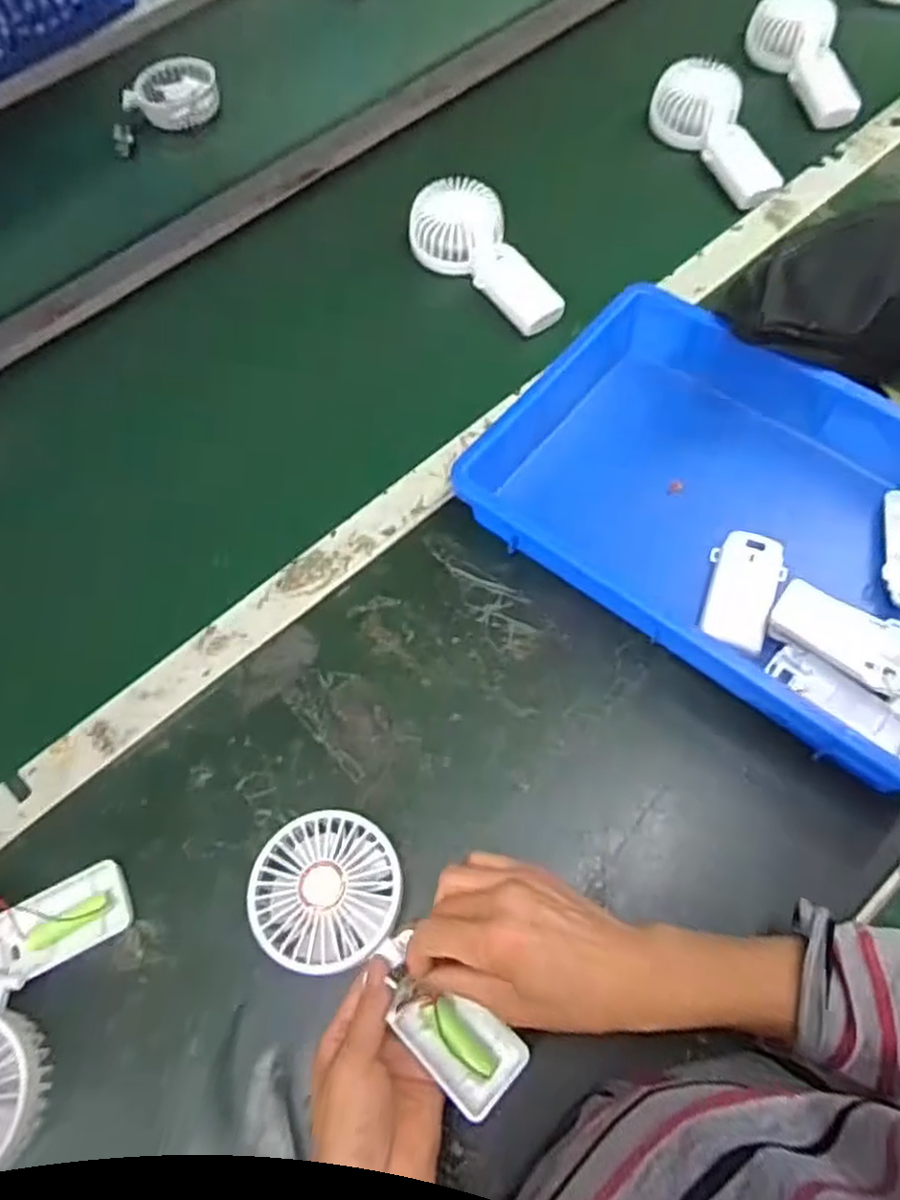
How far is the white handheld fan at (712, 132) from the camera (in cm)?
74.6
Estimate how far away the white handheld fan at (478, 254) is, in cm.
68.3
